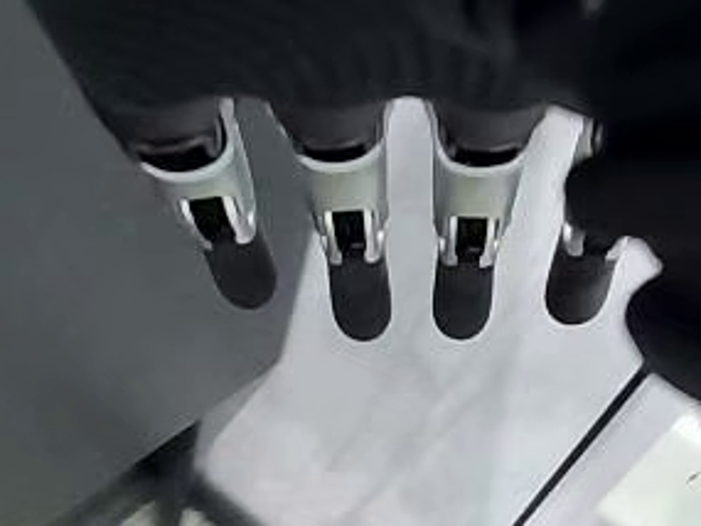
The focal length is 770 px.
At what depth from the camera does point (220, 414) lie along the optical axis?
622mm

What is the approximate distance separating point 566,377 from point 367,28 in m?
0.362

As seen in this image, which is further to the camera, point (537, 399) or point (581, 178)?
point (537, 399)

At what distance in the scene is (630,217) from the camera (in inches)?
2.15

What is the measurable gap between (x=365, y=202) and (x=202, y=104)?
0.203 ft

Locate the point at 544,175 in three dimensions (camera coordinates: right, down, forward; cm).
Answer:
(9.1, -4.0, 37.0)

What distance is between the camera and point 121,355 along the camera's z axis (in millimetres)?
357

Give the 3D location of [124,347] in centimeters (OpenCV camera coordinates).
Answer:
(-10.2, 3.9, 35.7)

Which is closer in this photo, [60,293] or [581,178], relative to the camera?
[581,178]

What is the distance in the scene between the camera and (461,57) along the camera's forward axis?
0.221 ft

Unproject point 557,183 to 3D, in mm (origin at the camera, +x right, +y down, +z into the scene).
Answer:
(97, -37, 368)

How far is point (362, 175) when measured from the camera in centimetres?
15.2

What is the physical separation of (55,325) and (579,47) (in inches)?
11.19

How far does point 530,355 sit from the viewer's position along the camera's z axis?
1.350 feet

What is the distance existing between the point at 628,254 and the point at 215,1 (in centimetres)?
32.2

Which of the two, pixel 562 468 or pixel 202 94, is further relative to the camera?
pixel 562 468

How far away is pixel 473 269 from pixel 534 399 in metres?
0.250

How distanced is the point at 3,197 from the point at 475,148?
16.2 cm

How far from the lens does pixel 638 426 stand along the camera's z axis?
15.09 inches

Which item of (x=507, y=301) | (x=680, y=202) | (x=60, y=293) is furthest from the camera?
(x=507, y=301)

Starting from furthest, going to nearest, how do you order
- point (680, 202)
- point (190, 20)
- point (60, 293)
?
point (60, 293)
point (190, 20)
point (680, 202)

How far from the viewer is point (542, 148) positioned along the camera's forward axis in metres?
0.366

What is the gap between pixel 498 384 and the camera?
1.422 feet
